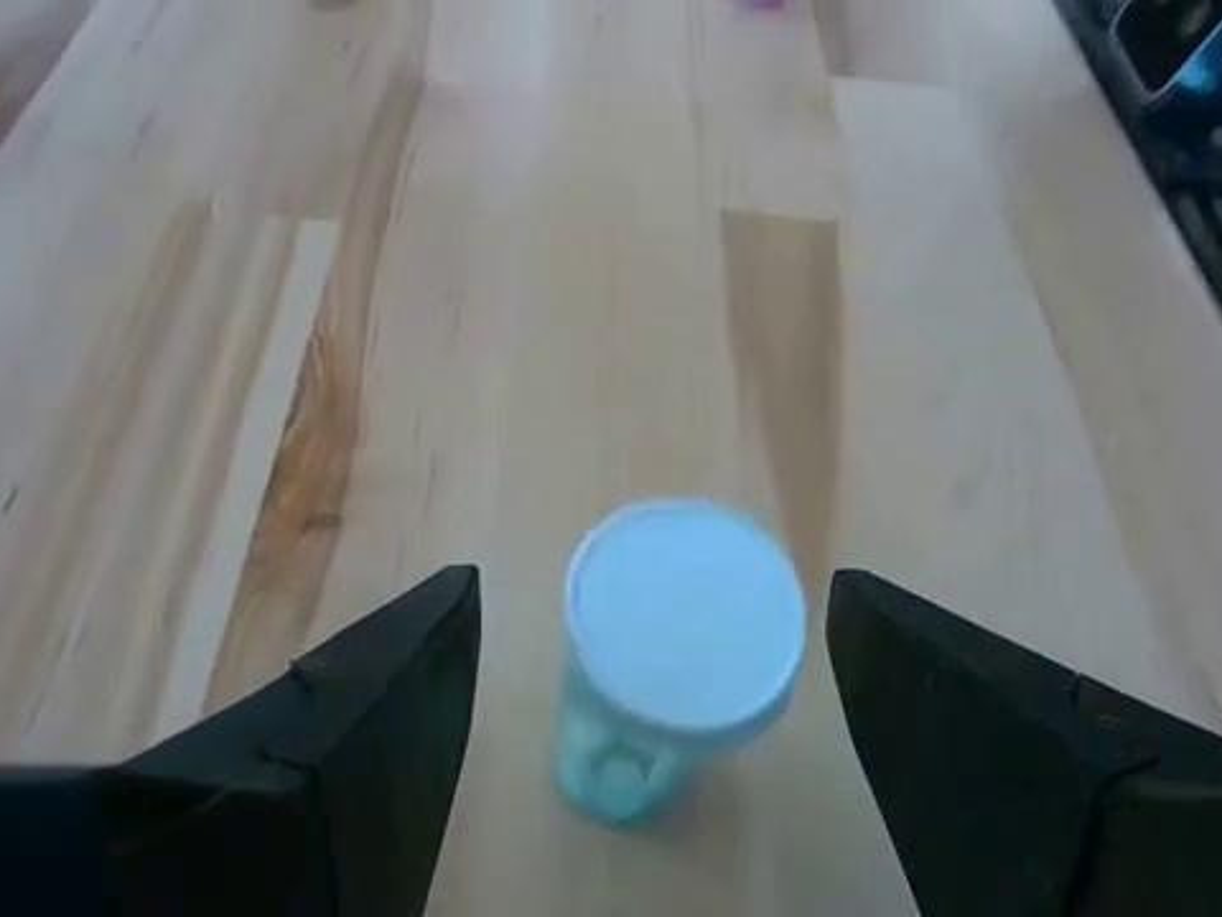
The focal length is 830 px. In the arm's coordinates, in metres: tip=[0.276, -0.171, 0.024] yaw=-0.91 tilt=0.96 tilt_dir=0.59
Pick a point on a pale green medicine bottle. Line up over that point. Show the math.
Pale green medicine bottle: at (681, 661)
Spot straight below the gripper: (672, 608)
Error right in the image: about -0.003 m
Error up in the image: about -0.015 m
Image right, in the arm's axes = (cos(yaw), sin(yaw)) = (cos(-0.91), sin(-0.91)) = (0.614, -0.790)
Image up, in the arm's axes = (-sin(yaw), cos(yaw)) = (0.790, 0.614)
Move = error right * image right + error up * image up = -0.003 * (0.614, -0.790) + (-0.015) * (0.790, 0.614) = (-0.014, -0.007) m
Target = tip + move = (0.276, -0.171) + (-0.014, -0.007) = (0.262, -0.178) m
Distance to move = sqrt((-0.014)^2 + (-0.007)^2) = 0.016 m
Lined up already (within 0.02 m)? 0.016 < 0.02, so yes
